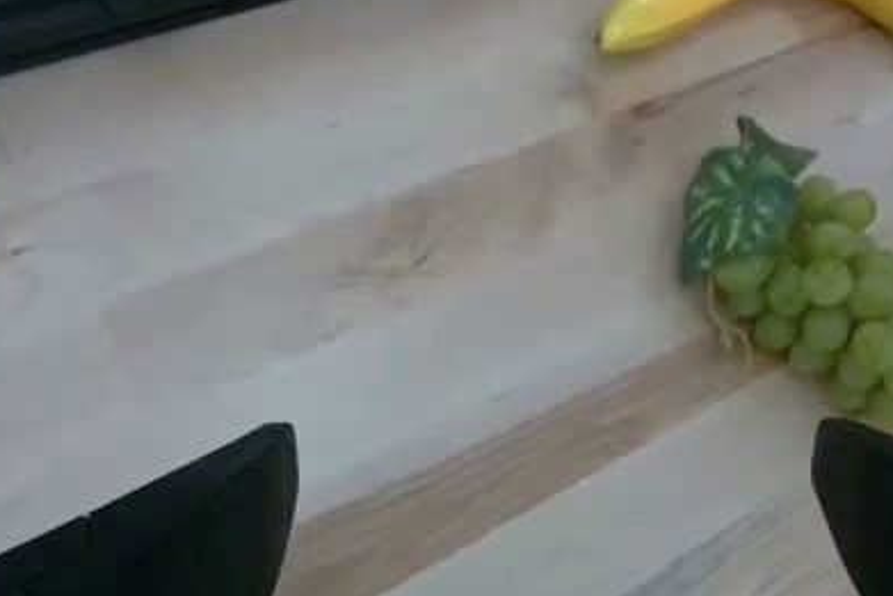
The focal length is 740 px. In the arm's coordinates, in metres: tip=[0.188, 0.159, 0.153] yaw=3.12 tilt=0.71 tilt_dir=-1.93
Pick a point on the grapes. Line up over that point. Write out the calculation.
Grapes: at (825, 284)
Spot straight below the gripper: (393, 522)
Offset right in the picture: about 0.153 m
Offset up in the picture: about 0.086 m
Picture right, in the arm's axes = (cos(yaw), sin(yaw)) = (cos(3.12), sin(3.12)) = (-1.000, 0.022)
Picture up, in the arm's axes = (-sin(yaw), cos(yaw)) = (-0.022, -1.000)
Move = offset right * picture right + offset up * picture up = 0.153 * (-1.000, 0.022) + 0.086 * (-0.022, -1.000) = (-0.155, -0.083) m
New position = tip + move = (0.188, 0.159) + (-0.155, -0.083) = (0.033, 0.076) m
Length of the move = sqrt((-0.155)^2 + (-0.083)^2) = 0.176 m
Lined up before the move (within 0.02 m)? 0.176 >= 0.02, so no
